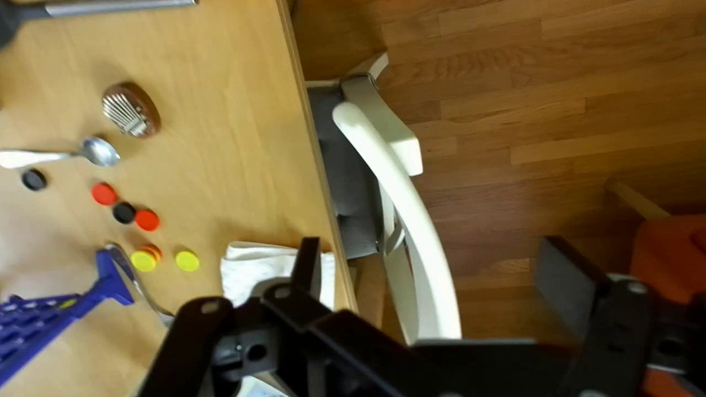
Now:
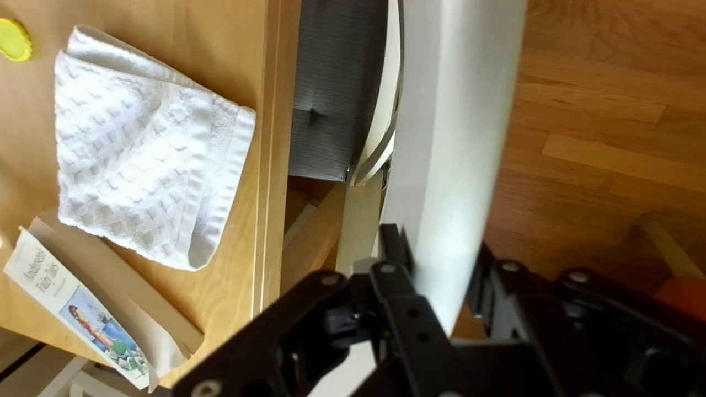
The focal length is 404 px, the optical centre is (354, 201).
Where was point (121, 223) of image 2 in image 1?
hidden
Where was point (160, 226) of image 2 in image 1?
hidden
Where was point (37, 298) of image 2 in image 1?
out of view
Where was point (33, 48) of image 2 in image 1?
[199, 260]
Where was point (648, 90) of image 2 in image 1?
[567, 93]
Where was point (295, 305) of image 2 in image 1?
on the gripper
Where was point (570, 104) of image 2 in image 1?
[516, 122]
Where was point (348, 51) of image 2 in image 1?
[351, 171]
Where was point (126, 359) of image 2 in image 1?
out of view
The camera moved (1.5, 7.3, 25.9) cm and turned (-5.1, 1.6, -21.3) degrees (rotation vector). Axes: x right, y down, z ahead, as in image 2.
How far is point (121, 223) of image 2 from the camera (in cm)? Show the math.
Match in image 1: hidden, so can't triangulate
Depth by eye ≈ 35.4 cm
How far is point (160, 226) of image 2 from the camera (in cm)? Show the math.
Match in image 1: hidden, so can't triangulate
Depth by eye ≈ 34.5 cm
